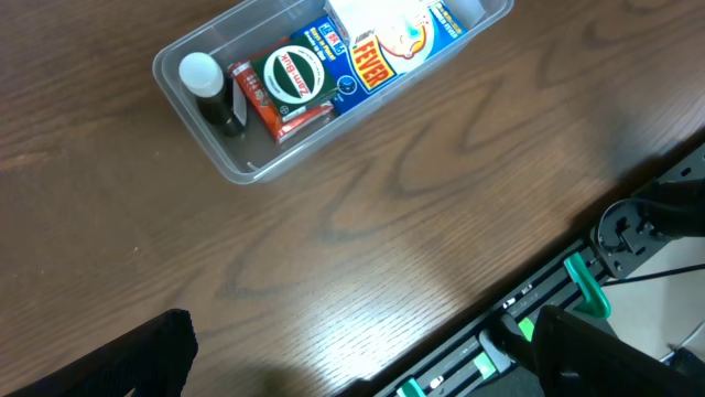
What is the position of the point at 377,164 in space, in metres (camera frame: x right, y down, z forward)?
(0.025, -0.039, 0.409)

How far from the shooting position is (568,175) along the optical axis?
0.445 m

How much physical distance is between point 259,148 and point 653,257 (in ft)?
1.661

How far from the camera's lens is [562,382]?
2.81 inches

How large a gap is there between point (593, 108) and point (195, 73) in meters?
0.469

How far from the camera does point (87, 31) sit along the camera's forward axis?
0.375 metres

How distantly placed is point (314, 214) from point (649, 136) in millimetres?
451

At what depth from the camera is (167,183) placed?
1.228 feet

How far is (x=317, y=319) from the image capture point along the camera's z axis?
386mm

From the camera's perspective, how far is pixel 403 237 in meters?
0.407

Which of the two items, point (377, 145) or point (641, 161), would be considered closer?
point (377, 145)

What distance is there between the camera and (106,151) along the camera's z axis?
368 mm

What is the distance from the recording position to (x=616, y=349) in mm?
65

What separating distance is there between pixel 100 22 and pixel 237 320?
13.72 inches

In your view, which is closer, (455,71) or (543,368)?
(543,368)

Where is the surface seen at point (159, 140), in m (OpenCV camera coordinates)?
(-0.208, -0.062, 0.377)

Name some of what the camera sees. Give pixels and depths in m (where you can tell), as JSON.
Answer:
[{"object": "boxes", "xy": [295, 79], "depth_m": 0.337}, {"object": "container", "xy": [221, 165]}, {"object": "bottle", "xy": [201, 77], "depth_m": 0.276}]

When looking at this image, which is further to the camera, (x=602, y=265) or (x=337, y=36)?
(x=602, y=265)
